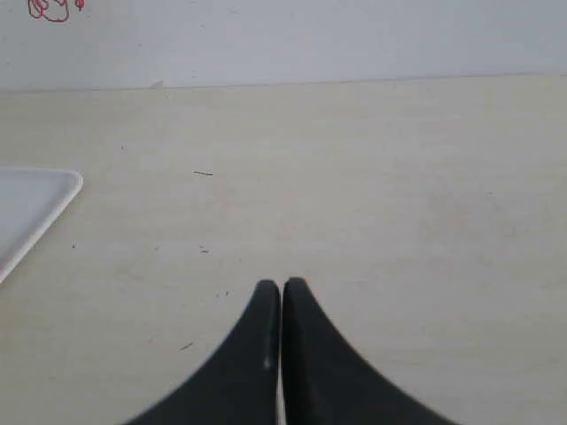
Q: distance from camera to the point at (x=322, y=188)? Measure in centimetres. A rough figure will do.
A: I'd estimate 45 cm.
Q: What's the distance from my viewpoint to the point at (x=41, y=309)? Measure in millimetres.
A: Roughly 339 mm from the viewpoint.
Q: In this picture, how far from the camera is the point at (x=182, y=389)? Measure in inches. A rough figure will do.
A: 3 in from the camera.
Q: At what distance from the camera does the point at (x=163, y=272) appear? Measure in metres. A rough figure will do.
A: That's 0.36 m.
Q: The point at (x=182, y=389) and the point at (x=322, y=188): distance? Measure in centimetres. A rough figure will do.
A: They're about 39 cm apart.
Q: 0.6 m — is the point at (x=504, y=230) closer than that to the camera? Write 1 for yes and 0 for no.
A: 1
